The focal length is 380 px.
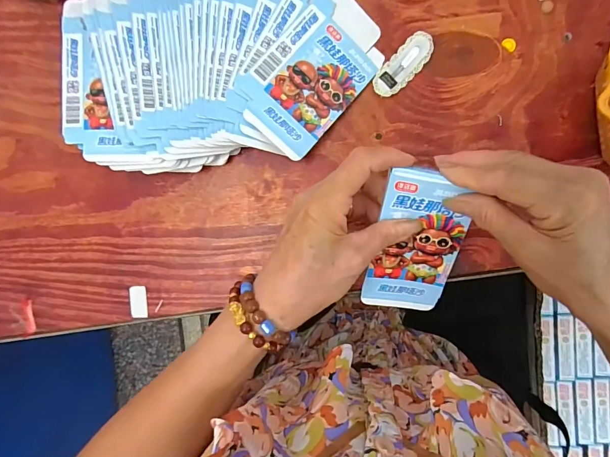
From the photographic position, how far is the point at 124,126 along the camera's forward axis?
342 millimetres

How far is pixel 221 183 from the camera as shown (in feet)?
1.254

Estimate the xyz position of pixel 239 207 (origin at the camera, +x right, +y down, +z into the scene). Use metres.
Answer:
(-0.064, -0.021, 0.382)

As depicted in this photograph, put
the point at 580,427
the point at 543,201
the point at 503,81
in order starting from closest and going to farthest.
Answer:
the point at 543,201, the point at 503,81, the point at 580,427

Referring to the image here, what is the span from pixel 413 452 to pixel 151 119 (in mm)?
323

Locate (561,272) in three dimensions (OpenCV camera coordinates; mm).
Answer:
(149, 26, 205)

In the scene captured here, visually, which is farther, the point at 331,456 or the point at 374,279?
the point at 374,279

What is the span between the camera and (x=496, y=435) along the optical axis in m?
0.212

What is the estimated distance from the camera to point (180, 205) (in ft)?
1.284

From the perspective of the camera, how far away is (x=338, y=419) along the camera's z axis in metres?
0.232

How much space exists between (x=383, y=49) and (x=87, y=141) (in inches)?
11.13

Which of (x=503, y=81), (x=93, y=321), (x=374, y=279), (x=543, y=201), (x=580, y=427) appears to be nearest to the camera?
(x=543, y=201)

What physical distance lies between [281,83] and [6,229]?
13.04 inches

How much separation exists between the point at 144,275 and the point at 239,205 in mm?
124

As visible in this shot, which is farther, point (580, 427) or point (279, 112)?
point (580, 427)

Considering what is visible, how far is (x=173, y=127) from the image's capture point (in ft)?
1.118

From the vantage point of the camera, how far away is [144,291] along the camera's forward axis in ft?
1.323

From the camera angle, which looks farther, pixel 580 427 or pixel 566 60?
pixel 580 427

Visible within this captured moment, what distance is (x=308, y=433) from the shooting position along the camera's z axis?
8.89 inches

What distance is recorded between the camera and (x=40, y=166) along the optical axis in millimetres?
414

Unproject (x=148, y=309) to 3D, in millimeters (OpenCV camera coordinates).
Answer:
(-157, 82, 401)

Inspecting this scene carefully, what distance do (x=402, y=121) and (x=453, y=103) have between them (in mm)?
49

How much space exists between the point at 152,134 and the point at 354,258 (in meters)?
0.215
